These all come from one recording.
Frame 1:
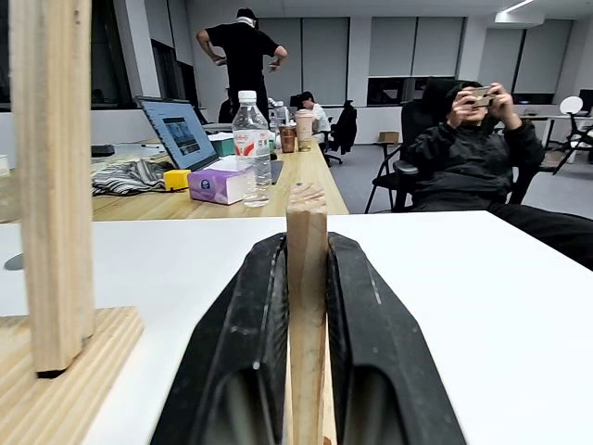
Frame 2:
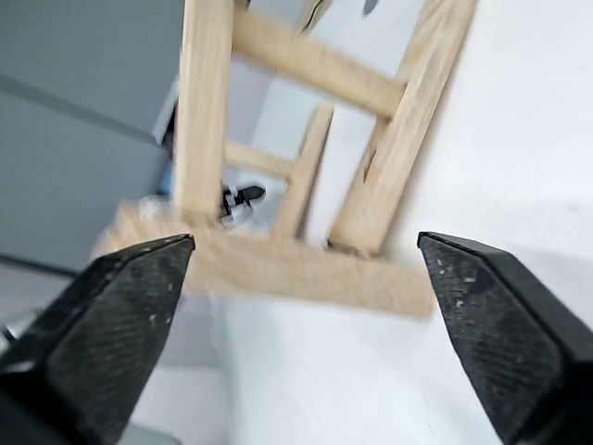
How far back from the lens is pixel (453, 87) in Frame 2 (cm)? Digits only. 18.3
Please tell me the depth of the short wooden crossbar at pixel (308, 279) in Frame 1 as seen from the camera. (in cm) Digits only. 8.8
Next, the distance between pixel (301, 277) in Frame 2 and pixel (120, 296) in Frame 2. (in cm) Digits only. 8.7
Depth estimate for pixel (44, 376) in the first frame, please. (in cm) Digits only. 17.6
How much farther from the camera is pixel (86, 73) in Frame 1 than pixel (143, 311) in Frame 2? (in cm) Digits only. 8.4
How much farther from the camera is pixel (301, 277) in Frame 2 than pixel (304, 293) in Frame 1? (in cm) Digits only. 4.9
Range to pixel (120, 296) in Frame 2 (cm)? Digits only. 6.2
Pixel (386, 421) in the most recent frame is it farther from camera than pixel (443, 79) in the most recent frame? Nope
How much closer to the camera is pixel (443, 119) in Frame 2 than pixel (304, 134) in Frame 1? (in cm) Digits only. 116.0
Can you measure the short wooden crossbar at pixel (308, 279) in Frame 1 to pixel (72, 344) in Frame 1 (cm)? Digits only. 19.0
